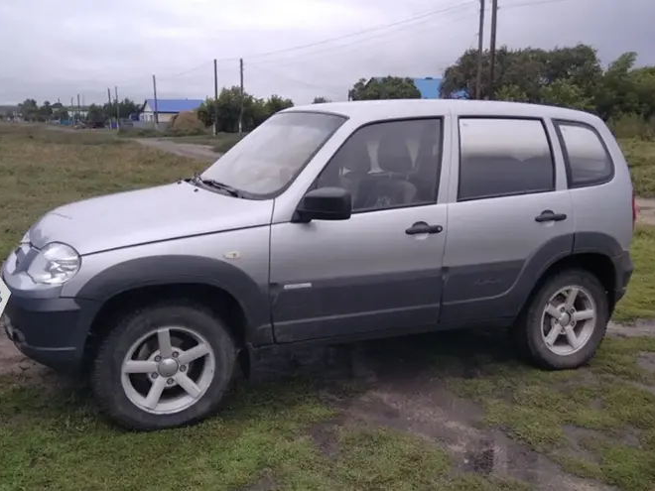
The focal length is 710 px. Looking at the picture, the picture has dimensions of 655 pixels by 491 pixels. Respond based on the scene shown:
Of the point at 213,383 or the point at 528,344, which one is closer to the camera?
the point at 213,383

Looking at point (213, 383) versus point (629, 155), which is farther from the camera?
point (629, 155)

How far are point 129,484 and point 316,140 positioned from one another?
2141 millimetres

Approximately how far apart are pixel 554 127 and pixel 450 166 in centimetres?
94

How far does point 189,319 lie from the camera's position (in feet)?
12.2

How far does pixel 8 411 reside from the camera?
3869mm

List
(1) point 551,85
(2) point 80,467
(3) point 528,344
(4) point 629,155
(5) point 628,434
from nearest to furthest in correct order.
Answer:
1. (2) point 80,467
2. (5) point 628,434
3. (3) point 528,344
4. (4) point 629,155
5. (1) point 551,85

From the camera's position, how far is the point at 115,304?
12.0 ft

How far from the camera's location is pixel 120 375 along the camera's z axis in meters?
3.62

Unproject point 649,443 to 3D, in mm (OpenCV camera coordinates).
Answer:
(1738, 1071, 3850)

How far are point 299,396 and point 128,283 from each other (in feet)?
4.35

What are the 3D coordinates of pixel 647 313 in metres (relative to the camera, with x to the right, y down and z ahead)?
(2.85, 0.61, 6.36)

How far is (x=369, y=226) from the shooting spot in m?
4.03

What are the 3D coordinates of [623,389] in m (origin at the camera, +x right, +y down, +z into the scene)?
(1.89, 0.92, 4.55)

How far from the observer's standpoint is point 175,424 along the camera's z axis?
12.3 ft

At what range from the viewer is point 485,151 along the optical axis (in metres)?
4.51

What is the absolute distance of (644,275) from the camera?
7.88m

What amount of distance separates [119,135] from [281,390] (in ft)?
204

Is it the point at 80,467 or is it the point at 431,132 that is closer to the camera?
the point at 80,467

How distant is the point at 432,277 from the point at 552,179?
114 centimetres

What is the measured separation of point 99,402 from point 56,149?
29.5 metres

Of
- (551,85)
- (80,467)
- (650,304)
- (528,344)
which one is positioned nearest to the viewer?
(80,467)

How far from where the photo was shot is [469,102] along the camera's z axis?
4.63 meters
